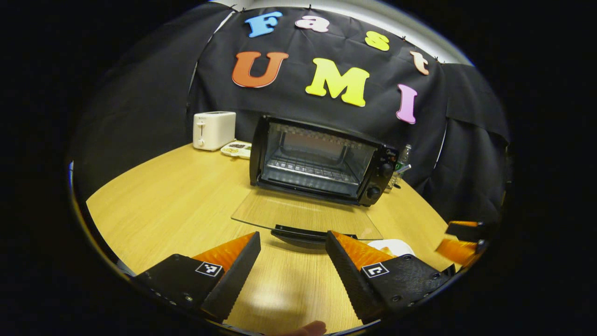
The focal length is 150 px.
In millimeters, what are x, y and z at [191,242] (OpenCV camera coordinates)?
(-158, 121, 157)

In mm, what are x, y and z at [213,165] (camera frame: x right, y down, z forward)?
(-254, -19, 404)

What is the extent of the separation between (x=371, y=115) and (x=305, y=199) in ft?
2.287

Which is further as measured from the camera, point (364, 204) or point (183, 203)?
point (364, 204)

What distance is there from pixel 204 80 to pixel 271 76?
0.407m

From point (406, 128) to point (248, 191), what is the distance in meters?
0.933

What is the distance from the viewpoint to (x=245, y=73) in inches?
24.16

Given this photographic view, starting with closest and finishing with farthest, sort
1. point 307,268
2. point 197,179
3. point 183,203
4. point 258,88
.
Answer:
point 307,268 < point 183,203 < point 197,179 < point 258,88

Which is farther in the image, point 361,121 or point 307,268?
point 361,121

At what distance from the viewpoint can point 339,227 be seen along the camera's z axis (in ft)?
0.882

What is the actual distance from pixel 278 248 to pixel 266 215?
0.270ft

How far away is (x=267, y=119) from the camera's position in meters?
0.277

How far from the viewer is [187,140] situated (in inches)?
29.56

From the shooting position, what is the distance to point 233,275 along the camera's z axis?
0.068 meters

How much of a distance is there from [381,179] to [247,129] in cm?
70.1

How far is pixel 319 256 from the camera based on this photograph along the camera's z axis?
19.7 cm

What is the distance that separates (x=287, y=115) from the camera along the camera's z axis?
2.388ft

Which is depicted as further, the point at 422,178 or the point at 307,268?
the point at 422,178

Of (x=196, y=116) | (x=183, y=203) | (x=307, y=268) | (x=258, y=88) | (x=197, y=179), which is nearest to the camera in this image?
(x=307, y=268)

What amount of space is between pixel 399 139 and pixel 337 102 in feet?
1.475

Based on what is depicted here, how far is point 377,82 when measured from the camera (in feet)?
2.081

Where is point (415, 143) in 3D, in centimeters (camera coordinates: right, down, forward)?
(75.5, -20.5, 70.9)

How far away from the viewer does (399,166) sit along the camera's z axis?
54.9cm
